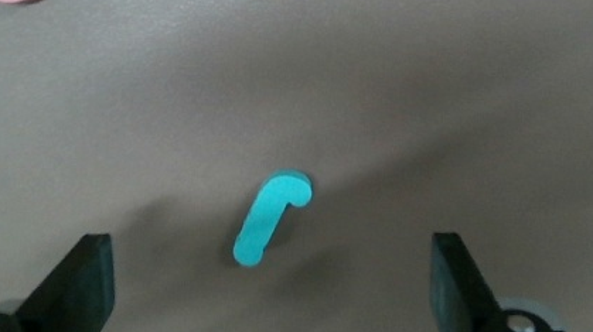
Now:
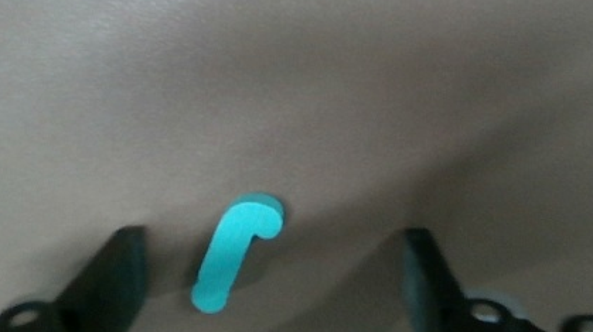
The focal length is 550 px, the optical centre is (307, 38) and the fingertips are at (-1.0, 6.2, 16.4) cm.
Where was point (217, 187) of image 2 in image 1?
[256, 163]
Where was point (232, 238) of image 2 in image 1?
[269, 205]
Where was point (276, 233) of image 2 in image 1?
[307, 202]
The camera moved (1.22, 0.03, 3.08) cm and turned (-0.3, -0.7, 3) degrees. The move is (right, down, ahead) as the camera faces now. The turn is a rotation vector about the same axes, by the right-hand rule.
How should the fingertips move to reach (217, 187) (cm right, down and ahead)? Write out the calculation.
Same point in image 1: (256, 163)
Lens distortion: small
Without the rotation = (256, 163) rotated by (0.3, 0.7, -3) degrees = (269, 162)
Disparity in x = 269 − 217 = 52 px
Pixels from centre = 269 − 307 = -38 px
Depth = (focal length × move right − pixels from centre × move ahead) ÷ disparity = (550 × 1.22 − (-38) × 3.08) ÷ 52 = (671 − (-117.04)) ÷ 52 = 788.04 ÷ 52 = 15.2 cm
Right of the camera = (x − centre x) × depth ÷ focal length = (217 − 307) × 15.2 ÷ 550 = -2.5 cm
Down from the camera = (y − centre y) × depth ÷ focal length = (187 − 38) × 15.2 ÷ 550 = 4.1 cm
Offset = (right, down, depth) − fingertips = (-2.5, 4.1, 15.2) − (-1.0, 6.2, 16.4) = (-1.5, -2.1, -1.2) cm
If I closed now, would that point be between the fingertips? no
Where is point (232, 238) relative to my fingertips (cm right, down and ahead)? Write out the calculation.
Same point in image 1: (269, 205)
Lens distortion: small
Without the rotation = (269, 205) rotated by (0.3, 0.7, -3) degrees = (284, 203)
Disparity in x = 284 − 232 = 52 px
Pixels from centre = 284 − 307 = -23 px
Depth = (focal length × move right − pixels from centre × move ahead) ÷ disparity = (550 × 1.22 − (-23) × 3.08) ÷ 52 = (671 − (-70.84)) ÷ 52 = 741.84 ÷ 52 = 14.3 cm
Right of the camera = (x − centre x) × depth ÷ focal length = (232 − 307) × 14.3 ÷ 550 = -1.9 cm
Down from the camera = (y − centre y) × depth ÷ focal length = (238 − 38) × 14.3 ÷ 550 = 5.2 cm
Offset = (right, down, depth) − fingertips = (-1.9, 5.2, 14.3) − (-1.0, 6.2, 16.4) = (-0.9, -1.0, -2.1) cm
If I closed now, would that point be between the fingertips? maybe
